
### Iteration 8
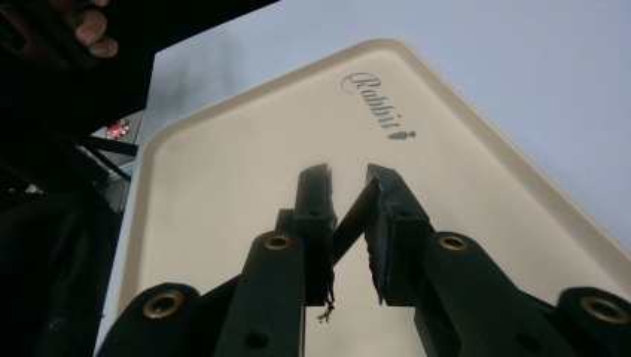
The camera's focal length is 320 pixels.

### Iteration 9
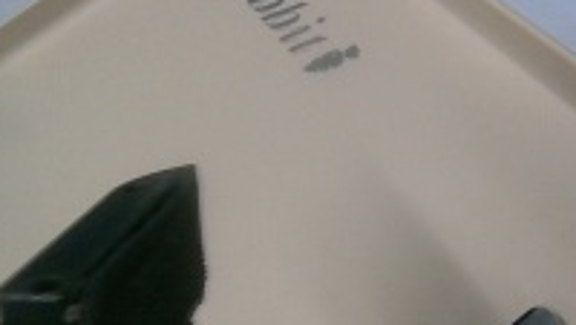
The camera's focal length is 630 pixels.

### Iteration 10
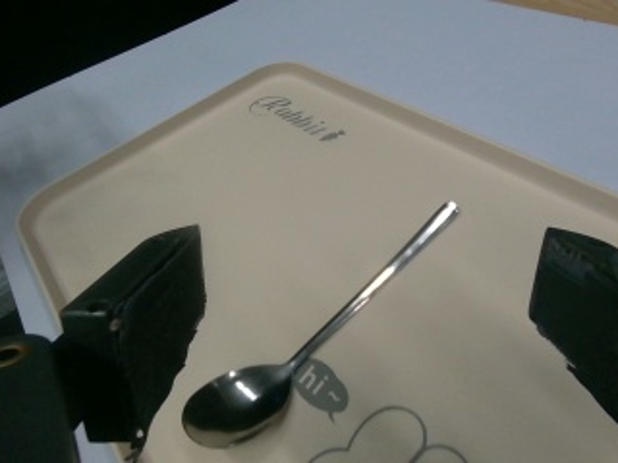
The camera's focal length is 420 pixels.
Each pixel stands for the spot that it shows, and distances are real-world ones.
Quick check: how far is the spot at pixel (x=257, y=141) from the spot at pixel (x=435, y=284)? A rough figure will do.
188 mm.
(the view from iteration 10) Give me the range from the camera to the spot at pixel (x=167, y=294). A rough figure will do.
77 mm.
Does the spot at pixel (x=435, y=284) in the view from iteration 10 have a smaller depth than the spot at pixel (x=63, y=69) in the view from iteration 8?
Yes.
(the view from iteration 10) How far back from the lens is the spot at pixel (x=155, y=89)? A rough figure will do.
438 mm.
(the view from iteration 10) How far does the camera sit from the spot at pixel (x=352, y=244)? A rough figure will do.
247 mm.
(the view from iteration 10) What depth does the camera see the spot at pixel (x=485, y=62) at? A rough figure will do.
355 mm.
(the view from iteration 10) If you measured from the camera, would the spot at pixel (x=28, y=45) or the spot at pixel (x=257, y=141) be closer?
The spot at pixel (x=257, y=141).
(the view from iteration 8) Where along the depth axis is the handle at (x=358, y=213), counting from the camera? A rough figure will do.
96 mm.
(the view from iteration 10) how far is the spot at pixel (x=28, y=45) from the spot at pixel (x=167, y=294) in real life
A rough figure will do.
901 mm.
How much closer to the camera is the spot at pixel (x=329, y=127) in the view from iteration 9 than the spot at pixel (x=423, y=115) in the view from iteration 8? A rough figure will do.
42 mm.
